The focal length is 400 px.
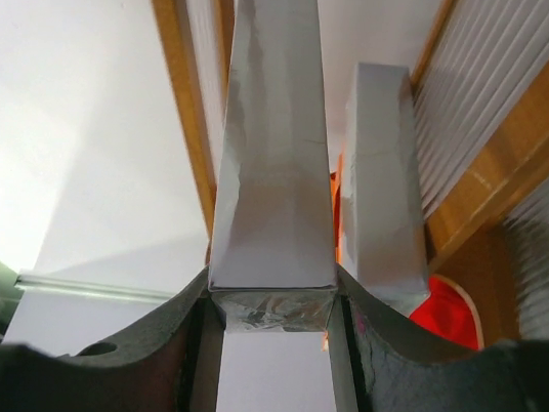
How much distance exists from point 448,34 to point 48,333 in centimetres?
112.4

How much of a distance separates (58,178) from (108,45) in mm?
308

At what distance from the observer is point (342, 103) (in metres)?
0.405

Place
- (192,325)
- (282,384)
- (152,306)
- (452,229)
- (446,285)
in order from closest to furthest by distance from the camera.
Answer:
(192,325), (452,229), (446,285), (282,384), (152,306)

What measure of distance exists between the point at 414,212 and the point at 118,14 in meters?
0.295

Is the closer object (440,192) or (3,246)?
(440,192)

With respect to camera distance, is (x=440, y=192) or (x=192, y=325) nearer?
(x=192, y=325)

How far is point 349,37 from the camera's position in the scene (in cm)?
34.0

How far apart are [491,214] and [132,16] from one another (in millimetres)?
320

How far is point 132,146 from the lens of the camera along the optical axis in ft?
1.687

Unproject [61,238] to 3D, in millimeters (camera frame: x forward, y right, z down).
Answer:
(810, -429, 65)

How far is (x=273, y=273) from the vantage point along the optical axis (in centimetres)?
11.4

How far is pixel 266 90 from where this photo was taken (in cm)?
15.1

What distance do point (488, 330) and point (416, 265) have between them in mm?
228

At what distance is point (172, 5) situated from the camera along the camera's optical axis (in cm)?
14.7

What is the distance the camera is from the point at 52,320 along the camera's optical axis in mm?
1035

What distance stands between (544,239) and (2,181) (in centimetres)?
73.1

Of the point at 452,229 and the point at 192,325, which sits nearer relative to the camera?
the point at 192,325

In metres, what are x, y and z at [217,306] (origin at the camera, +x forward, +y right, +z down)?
(0.114, -0.016, 0.029)

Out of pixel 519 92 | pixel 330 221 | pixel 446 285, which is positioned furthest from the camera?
pixel 446 285

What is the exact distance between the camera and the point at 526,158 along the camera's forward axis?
5.30 inches

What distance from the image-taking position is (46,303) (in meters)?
1.052

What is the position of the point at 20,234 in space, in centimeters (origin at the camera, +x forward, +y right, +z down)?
(81.1, -51.3, 5.7)
